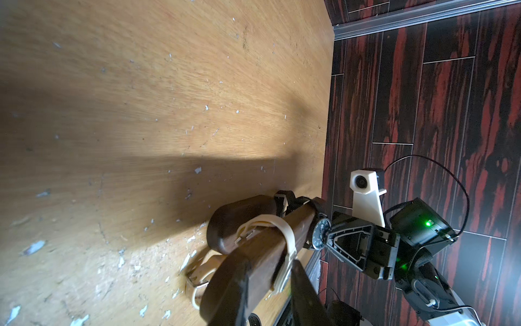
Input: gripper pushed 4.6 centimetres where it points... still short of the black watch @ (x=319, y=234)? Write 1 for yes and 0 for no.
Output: 1
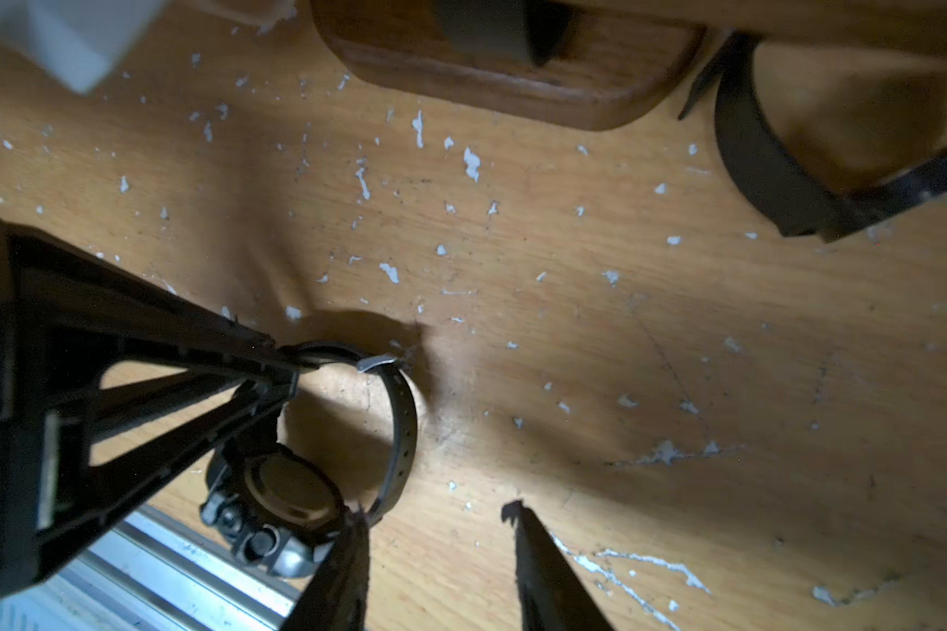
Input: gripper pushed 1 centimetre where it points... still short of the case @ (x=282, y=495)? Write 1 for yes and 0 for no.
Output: 1
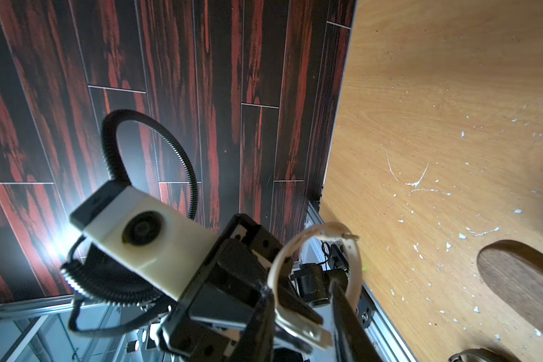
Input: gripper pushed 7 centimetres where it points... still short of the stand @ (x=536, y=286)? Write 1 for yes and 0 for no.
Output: 0
